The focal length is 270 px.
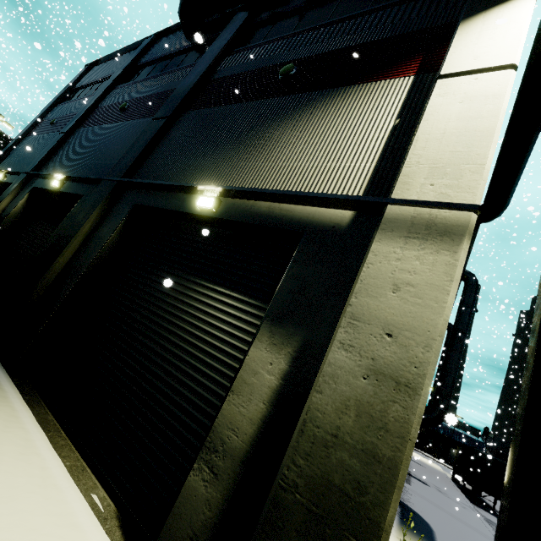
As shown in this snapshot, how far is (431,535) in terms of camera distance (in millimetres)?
8453

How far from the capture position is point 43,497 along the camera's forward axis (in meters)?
3.09

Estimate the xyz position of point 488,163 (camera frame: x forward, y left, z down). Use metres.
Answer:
(3.21, -2.59, -1.27)

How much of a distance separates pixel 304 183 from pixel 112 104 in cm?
1241

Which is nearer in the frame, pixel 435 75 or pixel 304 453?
pixel 304 453

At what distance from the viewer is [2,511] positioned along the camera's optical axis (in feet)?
8.84

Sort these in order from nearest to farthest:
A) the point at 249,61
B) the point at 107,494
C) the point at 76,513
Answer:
the point at 76,513, the point at 107,494, the point at 249,61

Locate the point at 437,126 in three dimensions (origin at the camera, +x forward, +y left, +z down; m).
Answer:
(3.77, -2.33, -2.01)

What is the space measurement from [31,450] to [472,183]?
6.60 m

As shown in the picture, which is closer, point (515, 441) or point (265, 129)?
point (515, 441)

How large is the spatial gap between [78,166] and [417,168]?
37.8 ft

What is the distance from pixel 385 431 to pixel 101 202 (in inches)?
316

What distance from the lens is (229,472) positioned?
2.96m

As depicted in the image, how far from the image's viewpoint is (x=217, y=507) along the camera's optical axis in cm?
285

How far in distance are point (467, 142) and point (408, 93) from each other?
1837 millimetres

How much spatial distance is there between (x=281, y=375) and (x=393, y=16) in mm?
7864

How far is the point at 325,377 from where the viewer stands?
2.81 metres

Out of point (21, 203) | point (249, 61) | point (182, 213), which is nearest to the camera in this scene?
point (182, 213)

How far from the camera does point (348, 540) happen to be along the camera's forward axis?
2.16 meters

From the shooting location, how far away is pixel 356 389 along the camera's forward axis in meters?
2.65

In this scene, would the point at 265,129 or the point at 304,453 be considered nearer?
the point at 304,453

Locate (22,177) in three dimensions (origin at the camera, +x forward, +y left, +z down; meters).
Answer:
(11.92, 10.93, -4.12)

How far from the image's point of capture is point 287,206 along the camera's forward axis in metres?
4.54
